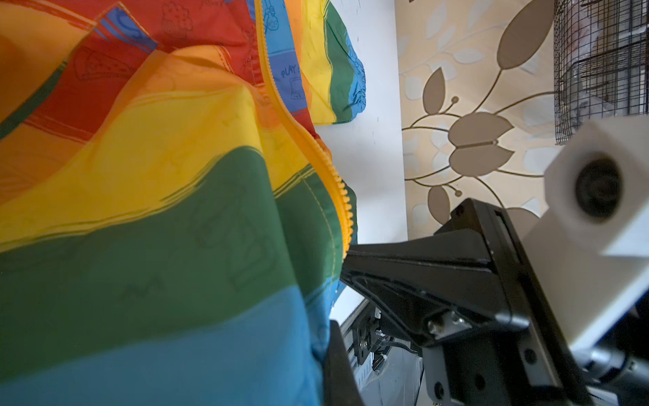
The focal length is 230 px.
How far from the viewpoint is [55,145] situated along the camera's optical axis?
0.352ft

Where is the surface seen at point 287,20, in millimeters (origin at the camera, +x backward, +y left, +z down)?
(-228, 37, -168)

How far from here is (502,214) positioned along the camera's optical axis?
153 mm

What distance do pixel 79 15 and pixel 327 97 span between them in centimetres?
24.7

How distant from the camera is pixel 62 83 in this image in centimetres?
10.8

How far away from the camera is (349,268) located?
5.10 inches

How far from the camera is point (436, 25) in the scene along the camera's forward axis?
0.613 metres

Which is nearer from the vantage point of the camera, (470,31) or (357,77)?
(357,77)

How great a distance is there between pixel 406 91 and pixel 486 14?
0.224 meters

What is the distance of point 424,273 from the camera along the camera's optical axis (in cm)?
12.1

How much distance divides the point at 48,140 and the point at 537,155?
2.483 ft

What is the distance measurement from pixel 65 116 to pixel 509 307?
0.747 feet

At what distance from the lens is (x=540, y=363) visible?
0.343 ft

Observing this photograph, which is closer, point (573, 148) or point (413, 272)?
point (573, 148)

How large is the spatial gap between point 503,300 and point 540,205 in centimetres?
60.5

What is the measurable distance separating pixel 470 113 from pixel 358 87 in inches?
15.44

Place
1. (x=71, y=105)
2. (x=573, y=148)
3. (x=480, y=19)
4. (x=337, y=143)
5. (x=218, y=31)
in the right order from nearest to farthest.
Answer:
(x=573, y=148), (x=71, y=105), (x=218, y=31), (x=337, y=143), (x=480, y=19)

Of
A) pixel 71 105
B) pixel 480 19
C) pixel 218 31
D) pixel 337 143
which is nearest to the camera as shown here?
pixel 71 105

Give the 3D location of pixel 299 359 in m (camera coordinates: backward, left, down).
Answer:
(-0.066, 0.007, 0.042)

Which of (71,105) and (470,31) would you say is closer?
(71,105)

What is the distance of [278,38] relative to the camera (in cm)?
22.2

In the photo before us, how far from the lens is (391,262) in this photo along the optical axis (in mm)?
126

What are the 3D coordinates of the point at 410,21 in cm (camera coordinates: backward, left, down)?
(-64.5, -23.8, -47.2)
